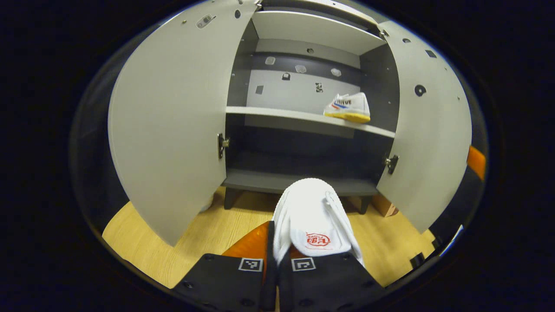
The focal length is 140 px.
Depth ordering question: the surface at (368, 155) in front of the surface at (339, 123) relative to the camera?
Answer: No.
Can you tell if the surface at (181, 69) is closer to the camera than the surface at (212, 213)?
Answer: Yes.
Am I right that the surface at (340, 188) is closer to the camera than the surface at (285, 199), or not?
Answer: No.
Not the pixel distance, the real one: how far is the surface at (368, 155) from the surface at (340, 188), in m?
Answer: 0.25 m.
